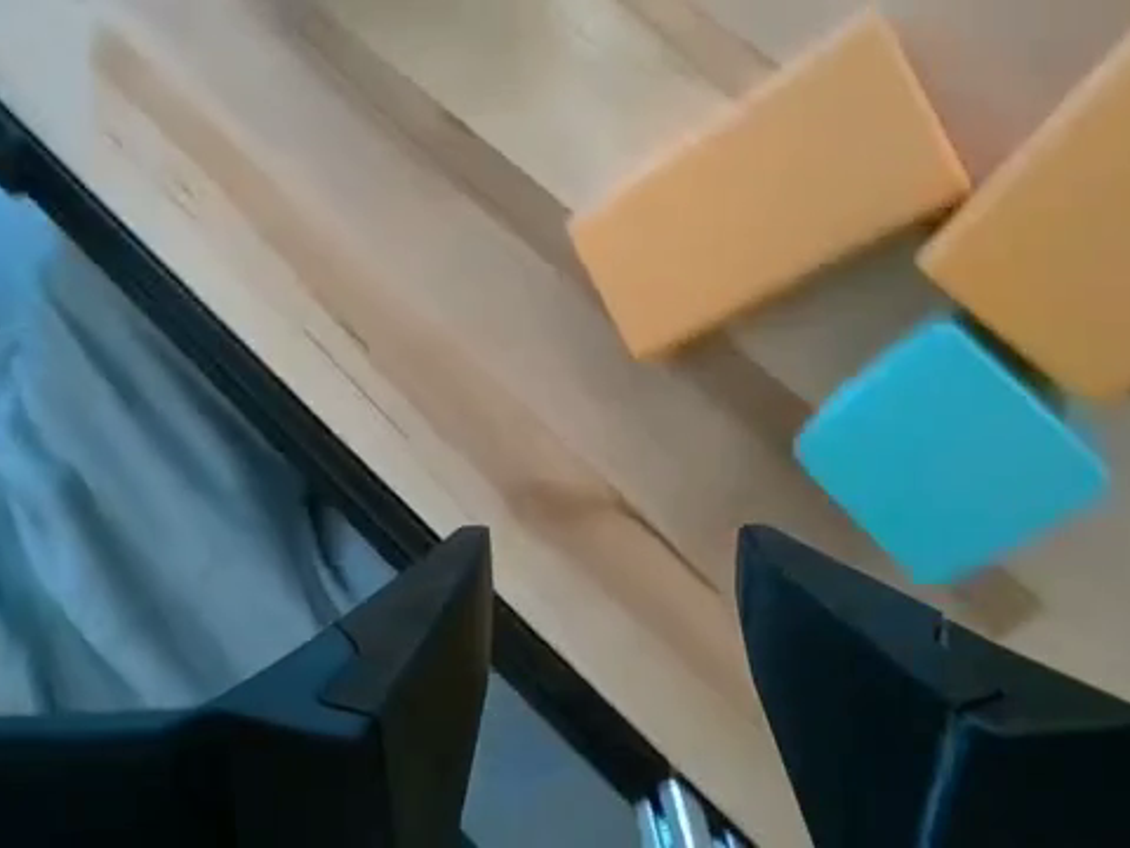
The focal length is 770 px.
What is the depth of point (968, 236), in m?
0.106
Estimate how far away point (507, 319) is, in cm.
17.5
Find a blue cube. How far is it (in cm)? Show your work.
Position in the image: (952, 453)
Opposite edges: (874, 539), (1030, 382)
Apparent size = √((1030 - 874)² + (539 - 382)²) = 221 px
Actual size ≈ 3.2 cm
Depth = focal length × actual size / apparent size = 770 × 3.2 / 221 = 11.1 cm
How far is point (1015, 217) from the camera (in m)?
0.103
